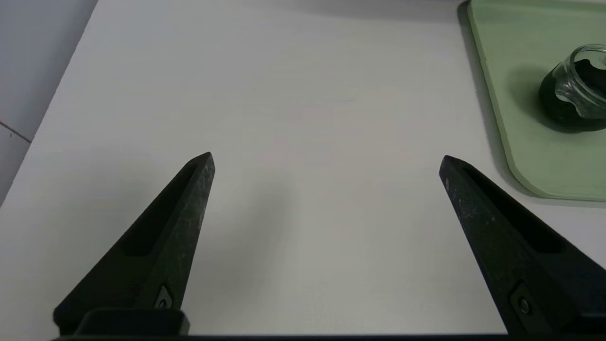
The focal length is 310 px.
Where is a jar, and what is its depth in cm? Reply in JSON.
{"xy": [573, 85], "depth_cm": 27.3}
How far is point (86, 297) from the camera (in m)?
0.063
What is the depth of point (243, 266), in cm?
22.9
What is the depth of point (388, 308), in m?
0.225
